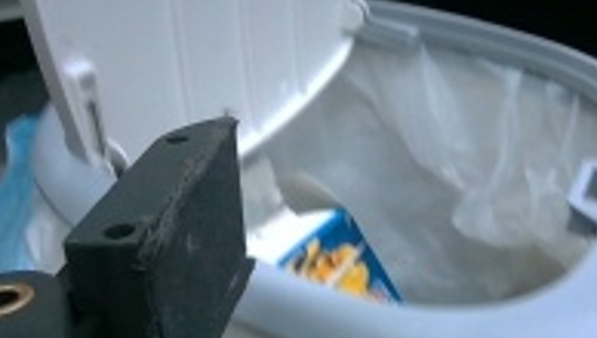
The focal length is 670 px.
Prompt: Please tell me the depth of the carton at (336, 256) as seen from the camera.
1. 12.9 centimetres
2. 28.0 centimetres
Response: 2

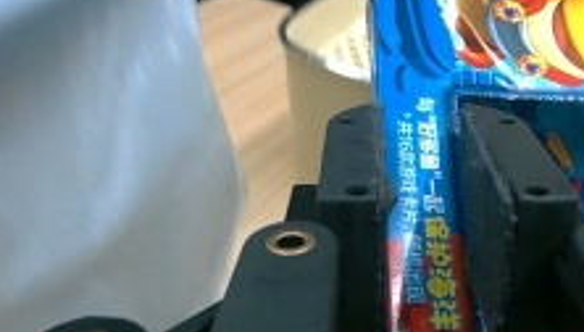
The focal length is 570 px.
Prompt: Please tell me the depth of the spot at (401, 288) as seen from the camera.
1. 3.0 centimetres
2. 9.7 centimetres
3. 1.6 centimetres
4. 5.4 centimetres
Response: 2

